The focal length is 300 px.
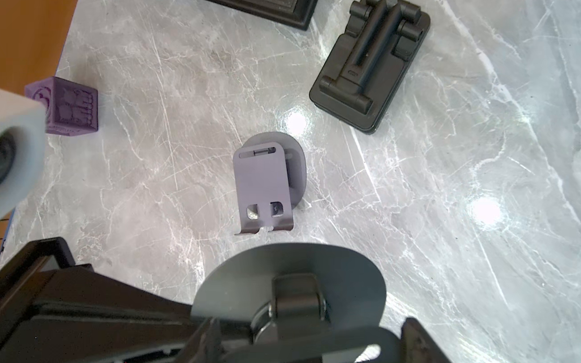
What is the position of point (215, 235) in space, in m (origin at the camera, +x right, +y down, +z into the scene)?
(-0.083, 0.055, 0.353)

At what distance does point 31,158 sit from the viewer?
0.100 metres

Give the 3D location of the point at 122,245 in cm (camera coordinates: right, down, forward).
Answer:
(-21.2, 7.5, 40.8)

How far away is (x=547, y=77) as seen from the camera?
22.7 centimetres

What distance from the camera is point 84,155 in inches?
17.17

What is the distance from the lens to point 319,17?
0.993 feet

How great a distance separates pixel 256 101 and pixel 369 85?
0.129 m

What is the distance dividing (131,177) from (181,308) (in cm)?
31.9

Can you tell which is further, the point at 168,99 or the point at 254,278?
the point at 168,99

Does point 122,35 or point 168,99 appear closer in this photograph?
point 168,99

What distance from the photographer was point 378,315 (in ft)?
0.431

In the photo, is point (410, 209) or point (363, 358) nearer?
point (363, 358)

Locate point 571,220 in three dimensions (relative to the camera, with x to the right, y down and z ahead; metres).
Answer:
(0.221, 0.029, 0.223)

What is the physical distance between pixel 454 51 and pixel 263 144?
203 mm

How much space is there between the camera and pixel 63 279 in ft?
0.427

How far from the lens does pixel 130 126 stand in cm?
40.4

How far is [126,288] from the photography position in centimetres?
13.2

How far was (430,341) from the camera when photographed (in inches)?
2.92

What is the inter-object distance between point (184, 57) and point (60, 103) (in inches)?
6.31

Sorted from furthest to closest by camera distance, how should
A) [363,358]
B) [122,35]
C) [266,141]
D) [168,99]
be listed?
[122,35], [168,99], [266,141], [363,358]

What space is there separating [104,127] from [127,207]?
0.109 meters

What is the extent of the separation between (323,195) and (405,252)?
0.091 m

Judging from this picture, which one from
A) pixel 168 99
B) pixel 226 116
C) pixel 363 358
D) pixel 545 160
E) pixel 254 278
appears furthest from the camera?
pixel 168 99
